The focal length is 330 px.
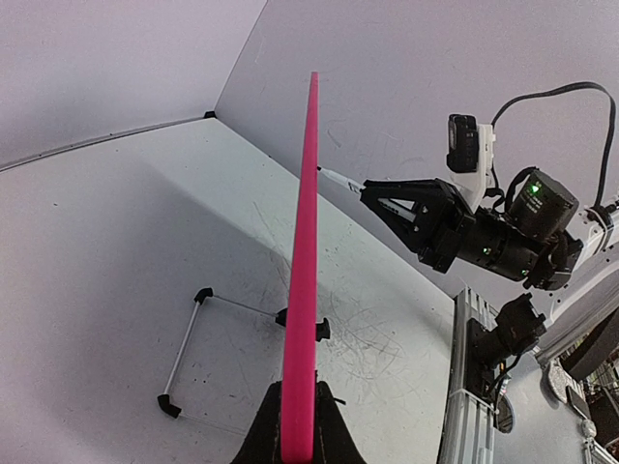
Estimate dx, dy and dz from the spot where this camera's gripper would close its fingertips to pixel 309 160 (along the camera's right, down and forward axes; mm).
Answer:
(3, -80, 48)

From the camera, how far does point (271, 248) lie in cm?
50.2

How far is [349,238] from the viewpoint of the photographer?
0.640m

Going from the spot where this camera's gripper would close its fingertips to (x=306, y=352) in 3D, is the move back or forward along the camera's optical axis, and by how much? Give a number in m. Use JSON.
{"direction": "back", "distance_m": 0.024}

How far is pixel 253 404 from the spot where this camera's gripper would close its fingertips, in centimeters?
25.6

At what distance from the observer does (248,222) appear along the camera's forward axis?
1.711 ft

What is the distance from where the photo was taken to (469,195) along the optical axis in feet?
0.943

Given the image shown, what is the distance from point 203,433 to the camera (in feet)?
0.845

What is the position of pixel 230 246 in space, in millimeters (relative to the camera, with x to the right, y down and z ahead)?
(-101, 30, 462)

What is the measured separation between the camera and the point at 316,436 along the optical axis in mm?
64

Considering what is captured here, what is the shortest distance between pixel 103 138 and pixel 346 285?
0.497 meters

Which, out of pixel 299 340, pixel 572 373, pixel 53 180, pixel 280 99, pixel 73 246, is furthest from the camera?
pixel 572 373

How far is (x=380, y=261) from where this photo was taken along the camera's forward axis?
24.93 inches

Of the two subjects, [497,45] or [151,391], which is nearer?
[151,391]

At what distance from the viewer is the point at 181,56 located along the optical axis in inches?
21.80

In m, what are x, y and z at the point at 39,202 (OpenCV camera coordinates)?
(-0.342, -0.031, 0.336)

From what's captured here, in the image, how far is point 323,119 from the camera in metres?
0.679

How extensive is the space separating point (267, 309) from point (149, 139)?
1.270ft

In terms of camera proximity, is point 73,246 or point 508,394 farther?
point 508,394

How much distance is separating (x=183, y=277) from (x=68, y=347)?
166 millimetres

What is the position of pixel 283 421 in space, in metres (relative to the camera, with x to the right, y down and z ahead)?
(-0.004, 0.042, 0.061)

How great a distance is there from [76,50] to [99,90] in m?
0.094

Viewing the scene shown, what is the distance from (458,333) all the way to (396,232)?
0.380 m

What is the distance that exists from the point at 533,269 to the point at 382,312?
0.267 m

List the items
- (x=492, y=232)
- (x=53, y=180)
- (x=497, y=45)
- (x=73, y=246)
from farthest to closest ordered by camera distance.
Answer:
(x=497, y=45) > (x=53, y=180) > (x=73, y=246) > (x=492, y=232)

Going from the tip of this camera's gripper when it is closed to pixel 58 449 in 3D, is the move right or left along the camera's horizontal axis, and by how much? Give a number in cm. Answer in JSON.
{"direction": "left", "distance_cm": 20.2}

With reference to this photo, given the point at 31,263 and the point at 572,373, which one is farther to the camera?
the point at 572,373
